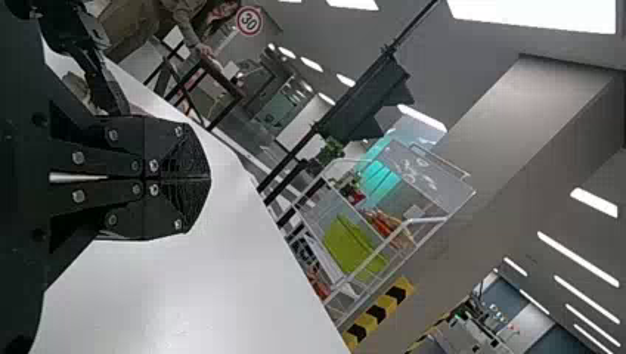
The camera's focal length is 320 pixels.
The depth of point (x=606, y=202) exceeds that of point (x=563, y=42) by 1.09 metres.
Checking point (x=422, y=297) against point (x=161, y=338), the one with less depth is point (x=161, y=338).
The direct distance between point (x=161, y=338) and point (x=606, y=202) works out to 4.31 metres.
Comparing how far point (x=362, y=263) and point (x=396, y=92) are from the camera, the nearer is point (x=362, y=263).
